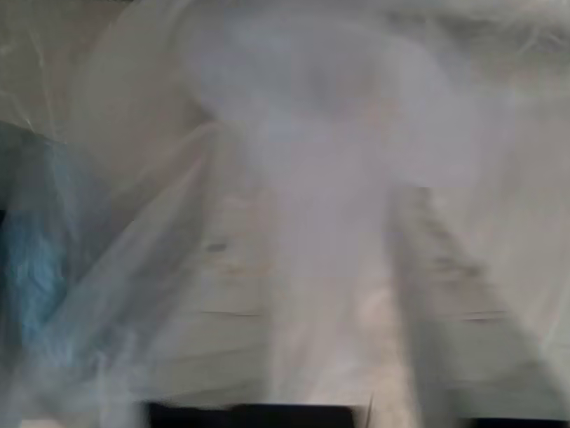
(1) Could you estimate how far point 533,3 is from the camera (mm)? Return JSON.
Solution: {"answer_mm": 490}
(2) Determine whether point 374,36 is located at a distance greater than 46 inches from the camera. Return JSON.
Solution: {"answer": false}
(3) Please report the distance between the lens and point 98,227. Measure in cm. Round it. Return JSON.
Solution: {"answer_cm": 56}
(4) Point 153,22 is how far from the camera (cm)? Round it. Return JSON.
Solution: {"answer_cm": 52}
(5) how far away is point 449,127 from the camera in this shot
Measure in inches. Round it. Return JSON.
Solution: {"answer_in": 21}
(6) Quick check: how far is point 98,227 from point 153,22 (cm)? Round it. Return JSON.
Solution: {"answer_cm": 25}
